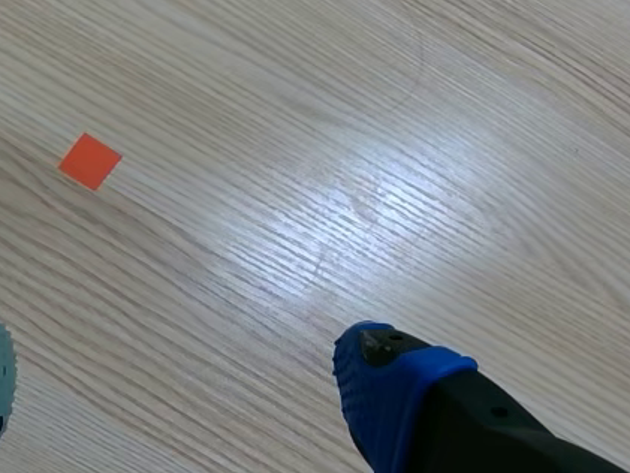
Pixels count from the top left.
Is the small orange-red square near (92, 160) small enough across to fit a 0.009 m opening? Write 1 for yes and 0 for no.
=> 0
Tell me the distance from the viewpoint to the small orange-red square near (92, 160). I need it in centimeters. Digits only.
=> 25.4
